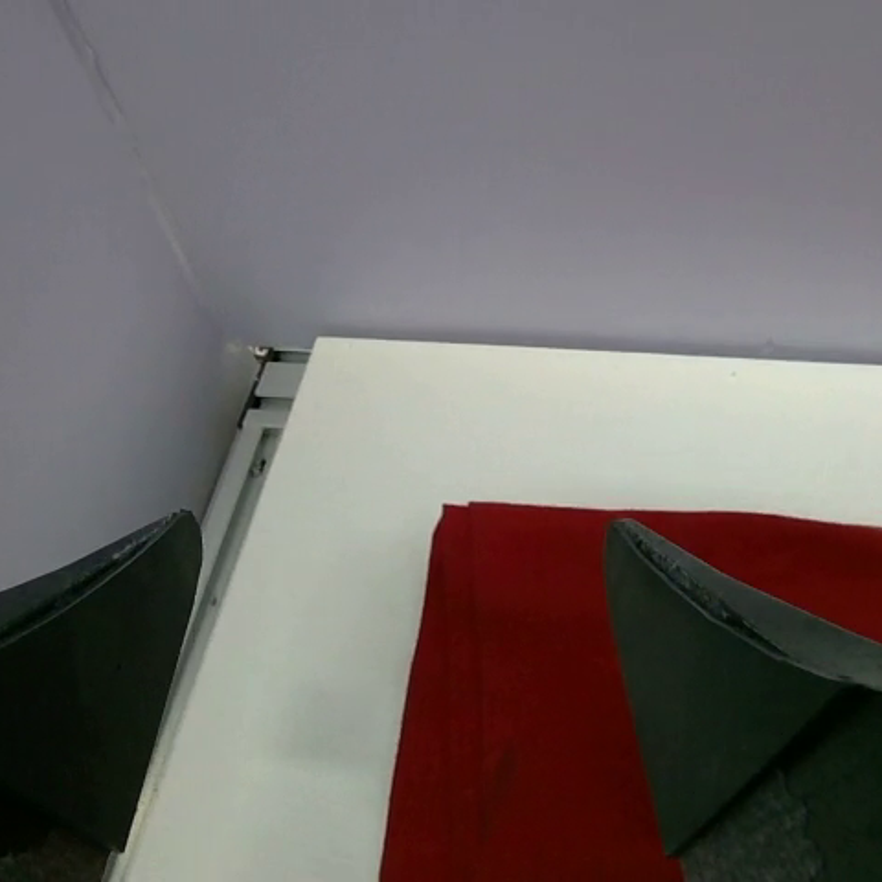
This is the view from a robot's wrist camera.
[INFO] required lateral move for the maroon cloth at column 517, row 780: Right
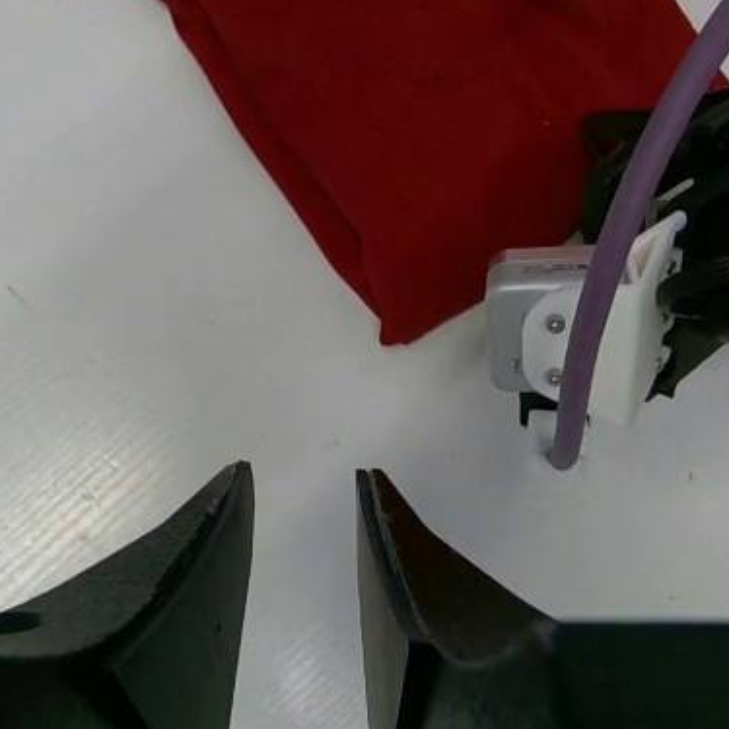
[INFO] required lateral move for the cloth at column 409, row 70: Right
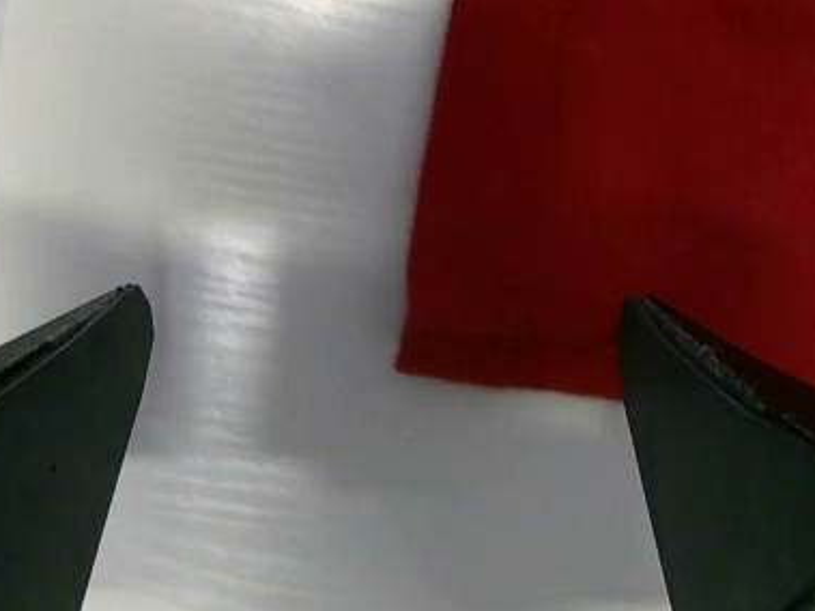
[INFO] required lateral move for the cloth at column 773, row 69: Right
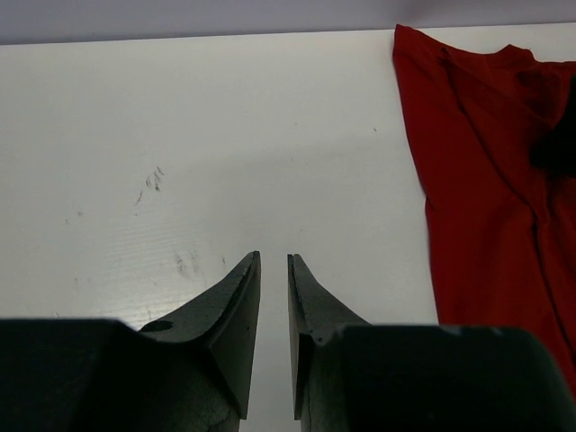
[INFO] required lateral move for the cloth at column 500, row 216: Right
